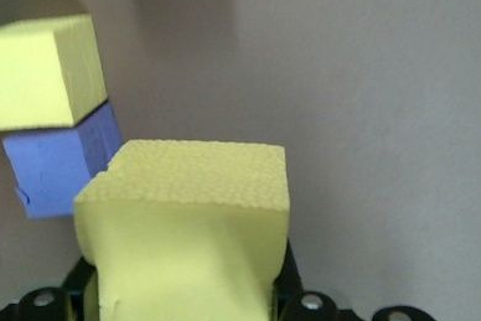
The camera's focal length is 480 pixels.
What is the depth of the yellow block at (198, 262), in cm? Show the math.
Real size: about 5.3 cm
Edge pixels: (91, 262), (282, 262)
Apparent size = 282 - 91 = 191 px
Distance = focal length * real size / apparent size = 480 * 5.3 / 191 = 13.3 cm
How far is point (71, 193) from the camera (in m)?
0.330
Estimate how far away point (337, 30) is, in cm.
32.5
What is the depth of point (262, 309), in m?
0.129
